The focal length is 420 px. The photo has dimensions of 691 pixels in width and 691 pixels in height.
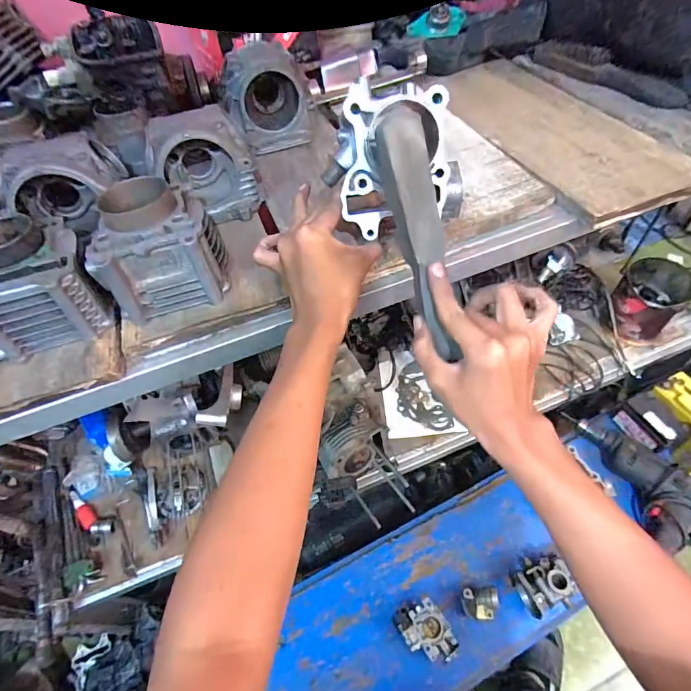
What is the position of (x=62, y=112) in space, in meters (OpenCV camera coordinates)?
(-0.335, -0.275, 0.497)

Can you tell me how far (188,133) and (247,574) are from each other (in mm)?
418

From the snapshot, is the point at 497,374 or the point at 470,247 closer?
the point at 497,374

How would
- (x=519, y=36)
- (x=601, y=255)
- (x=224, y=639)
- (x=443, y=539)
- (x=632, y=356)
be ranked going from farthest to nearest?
1. (x=601, y=255)
2. (x=632, y=356)
3. (x=443, y=539)
4. (x=519, y=36)
5. (x=224, y=639)

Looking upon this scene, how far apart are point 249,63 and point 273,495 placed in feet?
1.776

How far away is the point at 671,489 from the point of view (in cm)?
78.4

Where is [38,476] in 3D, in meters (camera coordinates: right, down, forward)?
(-0.679, 0.289, 0.930)

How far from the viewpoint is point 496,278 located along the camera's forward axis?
100.2 centimetres

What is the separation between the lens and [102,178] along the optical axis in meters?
0.437

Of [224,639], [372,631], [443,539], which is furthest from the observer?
[443,539]

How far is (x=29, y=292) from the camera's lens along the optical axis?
1.133 ft

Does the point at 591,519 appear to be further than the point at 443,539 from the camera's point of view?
No

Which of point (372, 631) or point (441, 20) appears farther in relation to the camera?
point (372, 631)

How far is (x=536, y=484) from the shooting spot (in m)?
0.324

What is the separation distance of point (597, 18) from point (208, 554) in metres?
0.832

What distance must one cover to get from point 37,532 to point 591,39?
1317 millimetres

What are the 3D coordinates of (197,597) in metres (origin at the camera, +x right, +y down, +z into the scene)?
(-0.091, 0.155, 0.260)

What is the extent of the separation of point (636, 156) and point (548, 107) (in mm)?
165

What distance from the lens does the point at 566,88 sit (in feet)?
2.105

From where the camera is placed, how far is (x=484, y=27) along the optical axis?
672mm

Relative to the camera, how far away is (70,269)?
0.359 meters

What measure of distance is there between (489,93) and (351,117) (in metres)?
0.413

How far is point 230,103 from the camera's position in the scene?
562mm
